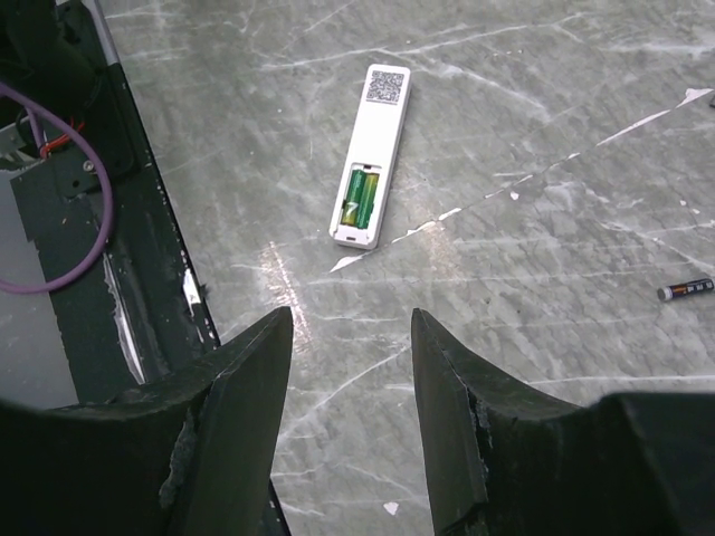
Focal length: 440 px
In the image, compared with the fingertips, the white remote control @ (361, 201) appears higher.
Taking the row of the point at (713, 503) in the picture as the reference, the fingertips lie above it.
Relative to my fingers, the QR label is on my right.
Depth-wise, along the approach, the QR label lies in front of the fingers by 251 mm.
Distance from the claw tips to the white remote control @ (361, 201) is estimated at 194 mm.
